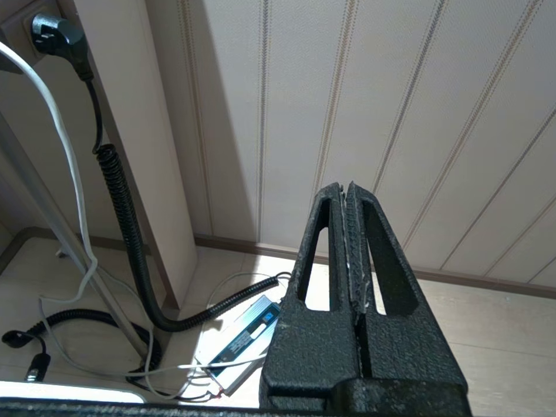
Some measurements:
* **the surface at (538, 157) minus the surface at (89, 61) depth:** 179mm
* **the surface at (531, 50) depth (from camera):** 490mm
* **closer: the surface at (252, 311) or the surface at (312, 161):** The surface at (312, 161)
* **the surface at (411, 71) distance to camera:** 564mm
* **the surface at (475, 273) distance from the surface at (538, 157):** 406mm
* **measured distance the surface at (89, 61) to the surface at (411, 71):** 437mm
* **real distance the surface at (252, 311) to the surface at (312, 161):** 387mm
